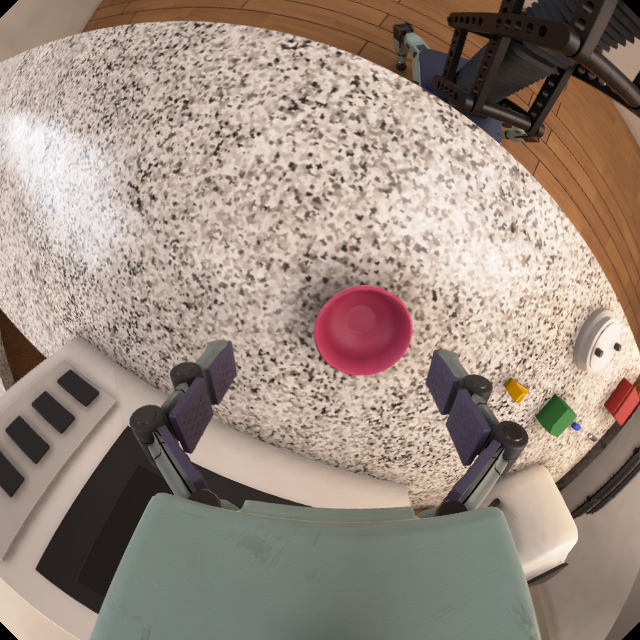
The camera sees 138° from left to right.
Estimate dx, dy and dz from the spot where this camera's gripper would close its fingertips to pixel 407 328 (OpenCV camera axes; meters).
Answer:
(0.069, -0.016, 0.083)

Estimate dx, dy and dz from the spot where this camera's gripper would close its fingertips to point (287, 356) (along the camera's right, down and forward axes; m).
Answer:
(-0.042, 0.017, 0.146)

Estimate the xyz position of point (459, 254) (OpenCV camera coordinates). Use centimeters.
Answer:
(13.6, -6.4, 22.8)

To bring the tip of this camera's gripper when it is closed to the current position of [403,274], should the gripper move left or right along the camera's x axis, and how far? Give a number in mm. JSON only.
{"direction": "right", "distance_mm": 73}

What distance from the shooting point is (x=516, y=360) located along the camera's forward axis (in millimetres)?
272

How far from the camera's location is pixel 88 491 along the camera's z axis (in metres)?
0.15

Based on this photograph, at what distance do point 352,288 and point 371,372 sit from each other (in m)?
0.08

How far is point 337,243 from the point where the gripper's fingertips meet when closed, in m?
0.13

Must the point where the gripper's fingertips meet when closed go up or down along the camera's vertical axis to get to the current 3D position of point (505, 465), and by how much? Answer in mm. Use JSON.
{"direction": "down", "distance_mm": 28}

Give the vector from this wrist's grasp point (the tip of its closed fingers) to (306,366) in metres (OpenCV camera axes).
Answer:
(-0.021, 0.028, 0.150)

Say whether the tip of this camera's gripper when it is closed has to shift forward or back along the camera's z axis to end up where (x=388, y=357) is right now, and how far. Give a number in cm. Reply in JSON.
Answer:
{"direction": "forward", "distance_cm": 10.2}

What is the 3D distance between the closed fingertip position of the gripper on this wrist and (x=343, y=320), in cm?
11.9

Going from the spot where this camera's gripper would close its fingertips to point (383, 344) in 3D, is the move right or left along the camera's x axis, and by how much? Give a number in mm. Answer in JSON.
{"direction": "right", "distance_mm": 55}

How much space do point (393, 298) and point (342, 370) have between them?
0.08m

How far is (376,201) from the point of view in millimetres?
215

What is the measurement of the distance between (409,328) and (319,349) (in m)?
0.08

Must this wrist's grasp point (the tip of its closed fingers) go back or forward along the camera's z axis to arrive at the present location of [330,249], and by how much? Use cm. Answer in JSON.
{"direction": "forward", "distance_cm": 9.8}

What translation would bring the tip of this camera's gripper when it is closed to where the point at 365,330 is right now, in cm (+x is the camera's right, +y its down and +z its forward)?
(3.8, -1.3, 12.1)

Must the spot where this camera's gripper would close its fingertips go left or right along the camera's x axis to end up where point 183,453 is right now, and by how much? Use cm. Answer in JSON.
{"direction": "left", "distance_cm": 4.9}

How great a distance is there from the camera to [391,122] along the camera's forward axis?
0.603ft
